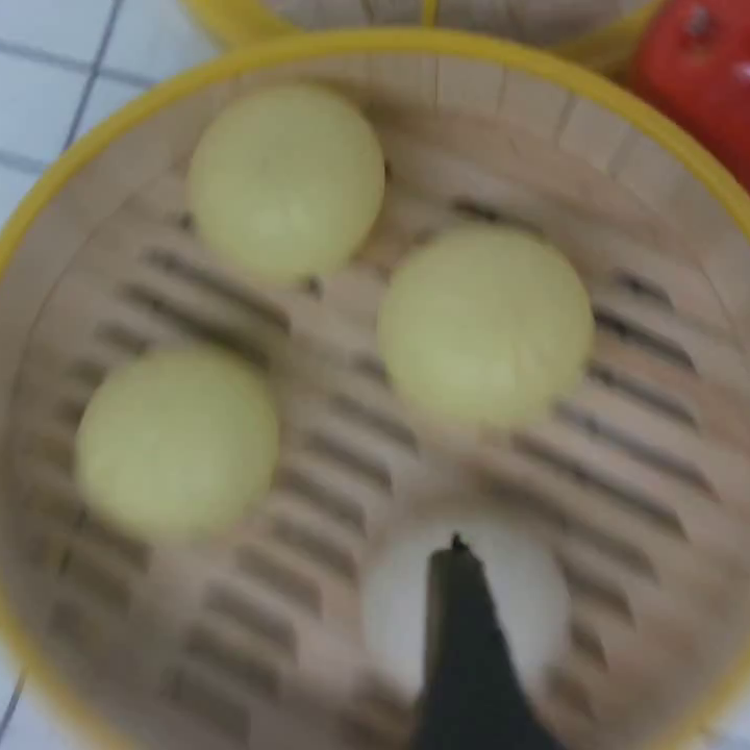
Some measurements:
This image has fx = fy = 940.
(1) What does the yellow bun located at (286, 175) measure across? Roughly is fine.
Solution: Roughly 2 inches
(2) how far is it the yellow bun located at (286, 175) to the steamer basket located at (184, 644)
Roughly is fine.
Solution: Roughly 5 inches
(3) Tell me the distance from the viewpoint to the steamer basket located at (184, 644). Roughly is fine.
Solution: Roughly 11 inches
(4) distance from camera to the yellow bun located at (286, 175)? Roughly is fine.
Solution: Roughly 10 inches
